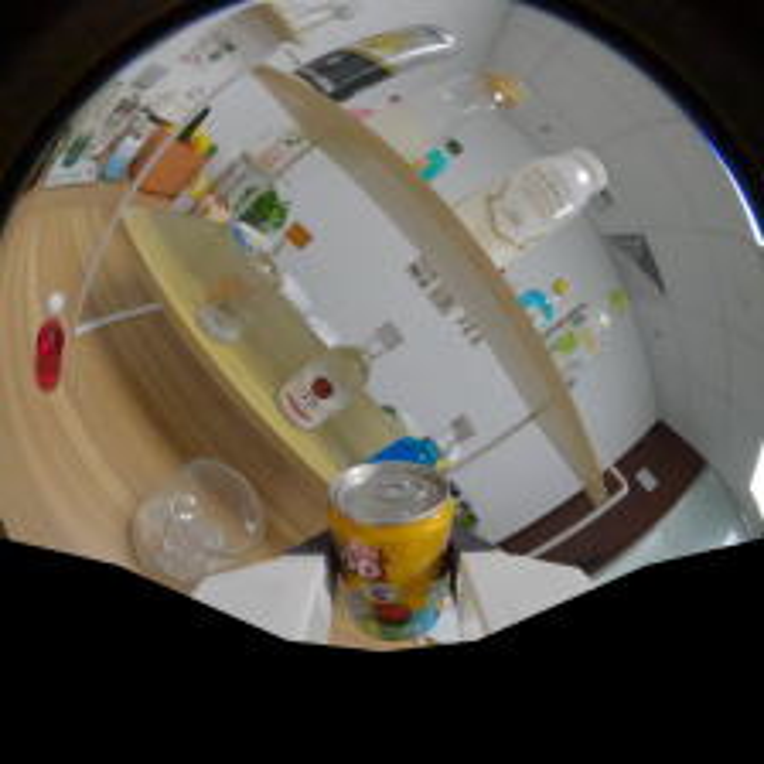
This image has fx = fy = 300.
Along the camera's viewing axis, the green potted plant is 1.13 m out.
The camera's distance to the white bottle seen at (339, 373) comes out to 0.19 m.
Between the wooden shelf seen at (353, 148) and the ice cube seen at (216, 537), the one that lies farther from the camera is the ice cube.
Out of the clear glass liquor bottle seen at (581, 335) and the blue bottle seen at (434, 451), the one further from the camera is the blue bottle.
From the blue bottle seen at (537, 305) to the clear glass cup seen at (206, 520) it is 0.35 m.
